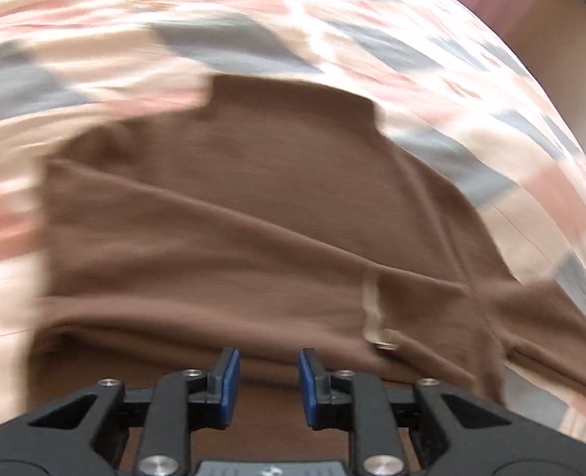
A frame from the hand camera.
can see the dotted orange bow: false
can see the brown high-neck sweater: true
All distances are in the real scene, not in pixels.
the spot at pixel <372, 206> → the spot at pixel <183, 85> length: 214 mm
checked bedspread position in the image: <22, 70>
